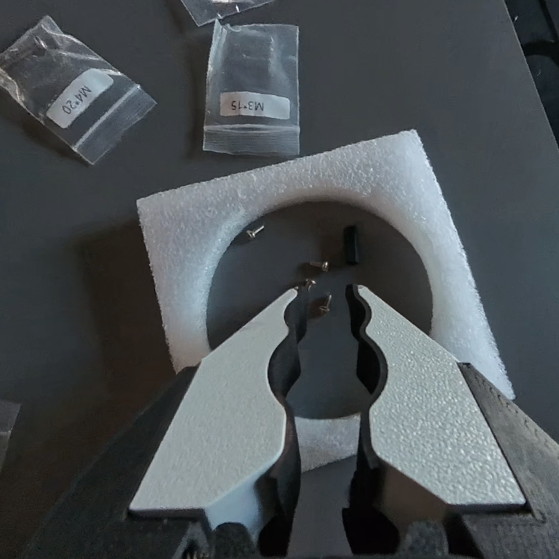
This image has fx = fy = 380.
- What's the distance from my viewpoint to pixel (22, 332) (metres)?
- 0.164 metres
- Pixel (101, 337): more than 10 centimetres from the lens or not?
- yes
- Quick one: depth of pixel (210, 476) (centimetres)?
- 6.8 centimetres
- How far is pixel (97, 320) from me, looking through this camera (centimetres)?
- 16.3 centimetres
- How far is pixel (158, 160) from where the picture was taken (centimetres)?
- 18.0 centimetres
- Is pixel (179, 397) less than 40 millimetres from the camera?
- no
